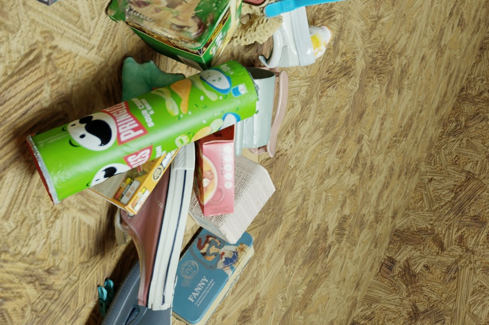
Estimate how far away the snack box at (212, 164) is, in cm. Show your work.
Edges: (214, 132), (214, 215)
Physical span across the line of sight ≈ 11.2 cm
Span in pixels = 215 - 132 = 83 px
Focal length ≈ 560 px
Depth = focal length · physical span / span in pixels = 560 · 11.2 / 83 = 75.6 cm
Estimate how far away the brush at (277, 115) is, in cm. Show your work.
Edges: (276, 68), (264, 152)
Physical span across the line of sight ≈ 13.4 cm
Span in pixels = √((276 - 264)² + (152 - 68)²) = 85 px
Depth = focal length · physical span / span in pixels = 560 · 13.4 / 85 = 88.3 cm
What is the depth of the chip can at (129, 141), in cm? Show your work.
Edges: (39, 172), (253, 77)
Physical span across the line of sight ≈ 24.3 cm
Span in pixels = √((253 - 39)² + (172 - 77)²) = 234 px
Depth = focal length · physical span / span in pixels = 560 · 24.3 / 234 = 58.2 cm
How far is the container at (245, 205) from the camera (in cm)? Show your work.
Edges: (256, 162), (206, 230)
Physical span across the line of sight ≈ 12.8 cm
Span in pixels = √((256 - 206)² + (230 - 162)²) = 84 px
Depth = focal length · physical span / span in pixels = 560 · 12.8 / 84 = 85.3 cm
